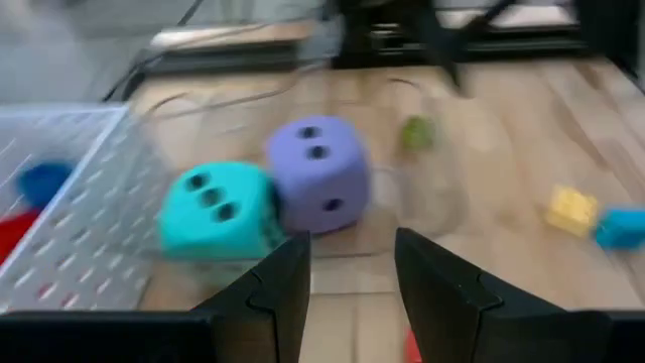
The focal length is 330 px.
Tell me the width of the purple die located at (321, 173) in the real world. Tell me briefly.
Best guess: 3.1 inches.
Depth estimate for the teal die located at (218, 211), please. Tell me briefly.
9.6 inches from the camera.
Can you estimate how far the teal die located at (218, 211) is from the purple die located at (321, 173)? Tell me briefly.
About 3.3 inches.
